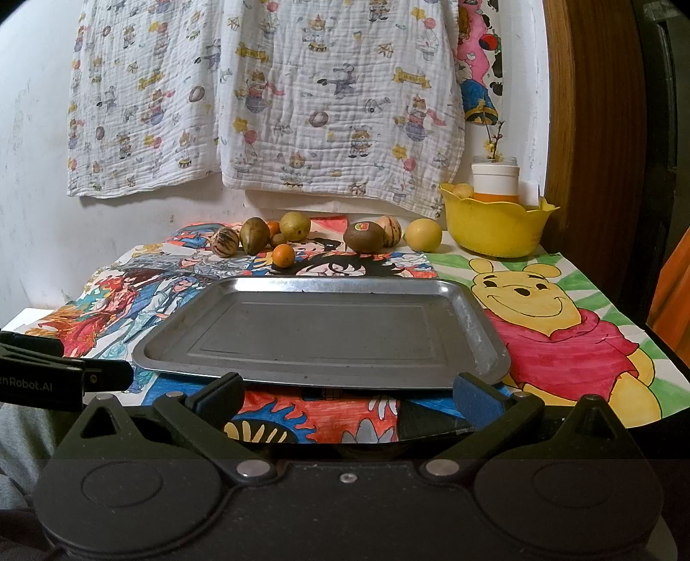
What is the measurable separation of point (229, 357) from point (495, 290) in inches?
12.80

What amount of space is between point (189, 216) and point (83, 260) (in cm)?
43.7

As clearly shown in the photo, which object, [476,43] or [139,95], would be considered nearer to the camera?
[476,43]

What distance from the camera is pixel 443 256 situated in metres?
0.500

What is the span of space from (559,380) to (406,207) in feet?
1.470

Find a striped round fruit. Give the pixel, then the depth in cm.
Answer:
[224, 243], 47.2 cm

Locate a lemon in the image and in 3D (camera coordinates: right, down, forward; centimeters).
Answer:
(424,235), at (11.9, -9.7, 49.5)

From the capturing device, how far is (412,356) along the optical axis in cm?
25.7

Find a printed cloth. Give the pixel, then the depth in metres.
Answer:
[268,95], 0.506 metres

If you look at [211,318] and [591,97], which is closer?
[211,318]

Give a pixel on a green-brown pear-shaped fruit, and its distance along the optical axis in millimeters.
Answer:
[253,235], 494 millimeters

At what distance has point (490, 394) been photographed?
9.7 cm

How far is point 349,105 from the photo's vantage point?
20.64 inches

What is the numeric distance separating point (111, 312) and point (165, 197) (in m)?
0.412

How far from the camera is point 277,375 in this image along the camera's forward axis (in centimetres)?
21.1

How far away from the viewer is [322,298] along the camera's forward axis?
0.361m

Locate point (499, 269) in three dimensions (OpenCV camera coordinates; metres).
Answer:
(0.230, -0.042, 0.454)

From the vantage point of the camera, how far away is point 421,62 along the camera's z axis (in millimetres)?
464

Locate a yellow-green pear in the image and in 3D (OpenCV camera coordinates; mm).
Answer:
(294, 225), at (-93, -123, 540)

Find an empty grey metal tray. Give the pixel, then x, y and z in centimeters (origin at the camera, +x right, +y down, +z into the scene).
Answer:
(319,332), at (-2.7, 3.3, 29.6)

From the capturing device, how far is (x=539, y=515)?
0.038 m

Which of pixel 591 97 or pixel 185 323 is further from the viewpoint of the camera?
pixel 591 97

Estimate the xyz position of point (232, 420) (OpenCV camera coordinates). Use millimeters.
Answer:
(-77, 82, 194)
